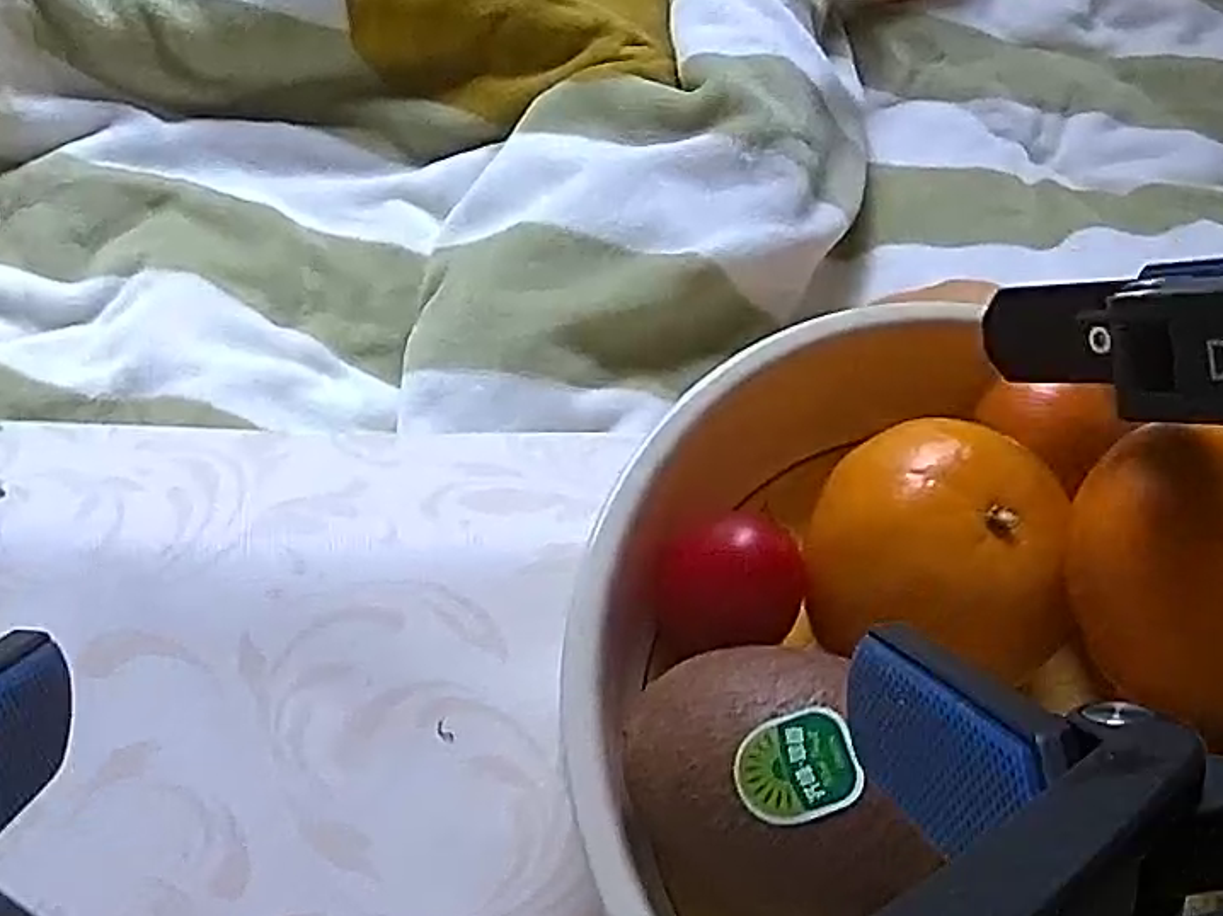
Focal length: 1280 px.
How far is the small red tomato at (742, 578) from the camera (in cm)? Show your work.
True span ~ 2.9 cm
Endpoints: (650, 591), (804, 570)
Apparent span = sqrt((804 - 650)**2 + (591 - 570)**2) = 155 px
Depth = focal length * true span / apparent span = 1280 * 2.9 / 155 = 23.9 cm
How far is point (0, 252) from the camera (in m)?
0.528
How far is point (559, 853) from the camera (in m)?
0.224
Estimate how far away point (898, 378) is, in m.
0.272
